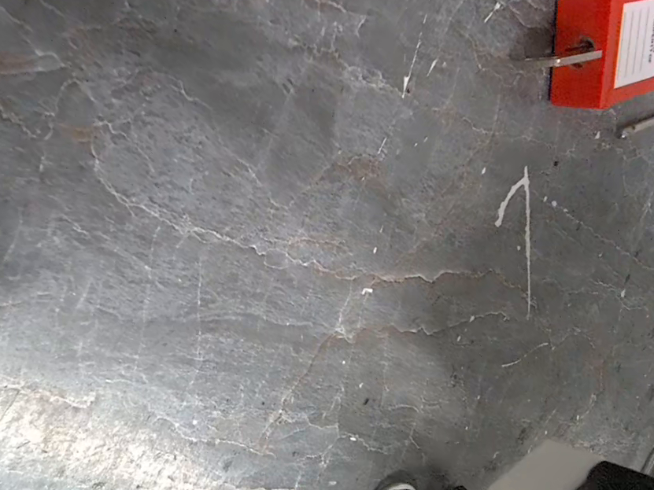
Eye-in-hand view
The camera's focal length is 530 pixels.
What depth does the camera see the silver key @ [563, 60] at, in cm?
Around 19.6cm.
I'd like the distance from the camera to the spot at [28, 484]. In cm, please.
Around 14.0cm.
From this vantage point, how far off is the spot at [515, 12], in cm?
Around 20.6cm.
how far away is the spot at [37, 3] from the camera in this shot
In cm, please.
Around 11.4cm.
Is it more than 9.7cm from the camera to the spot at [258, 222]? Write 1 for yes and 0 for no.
1
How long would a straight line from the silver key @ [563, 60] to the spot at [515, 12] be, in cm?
Around 2.5cm.
